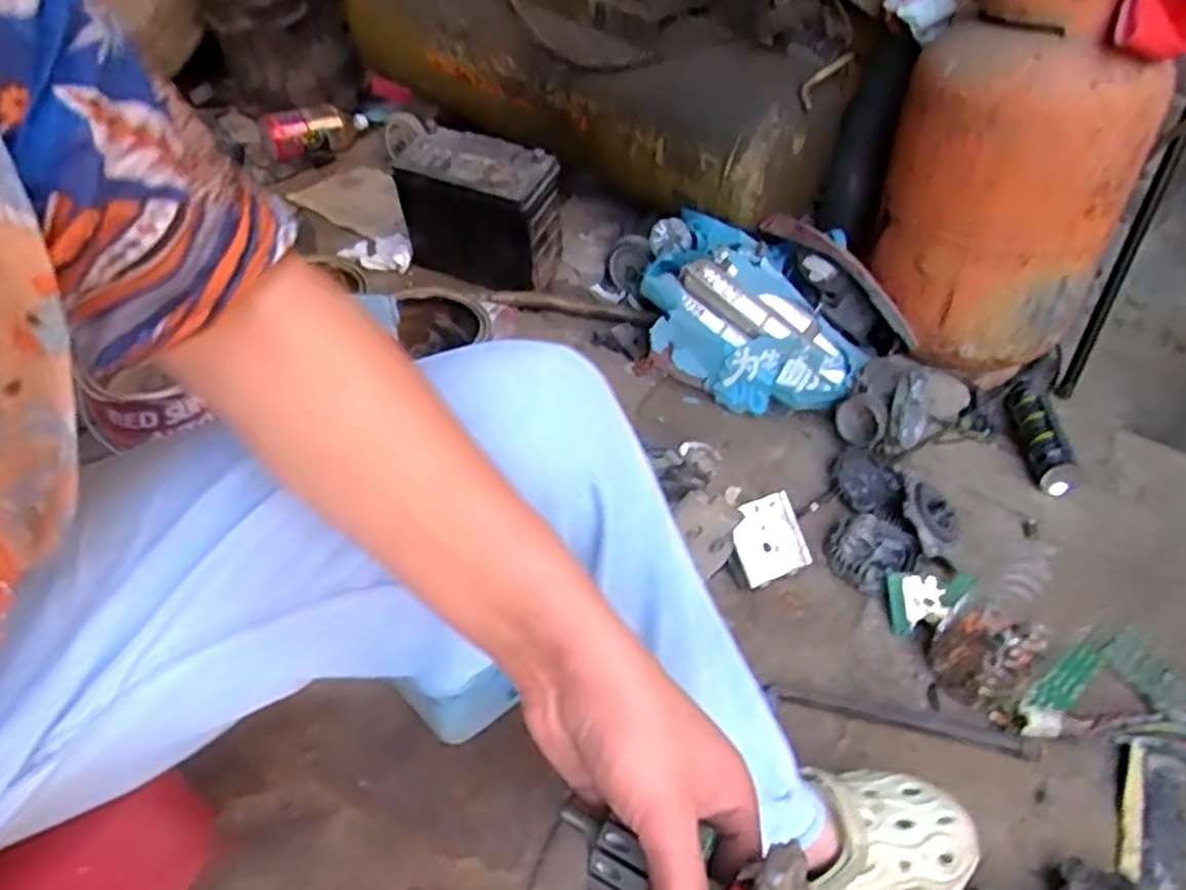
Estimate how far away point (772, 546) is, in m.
0.834
